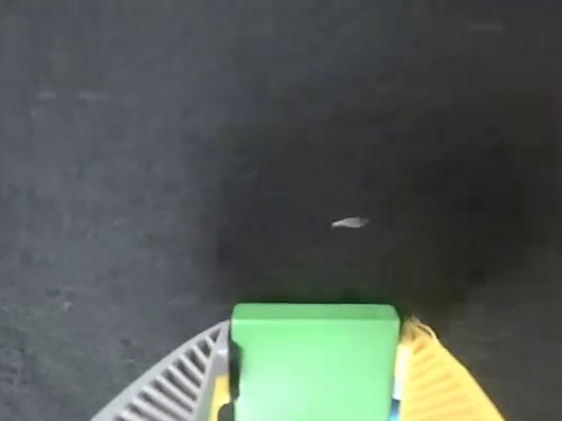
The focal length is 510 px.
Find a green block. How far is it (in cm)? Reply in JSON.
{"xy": [314, 379], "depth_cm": 11.4}
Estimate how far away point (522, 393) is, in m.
0.141
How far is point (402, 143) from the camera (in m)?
0.104
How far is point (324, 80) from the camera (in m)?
0.097
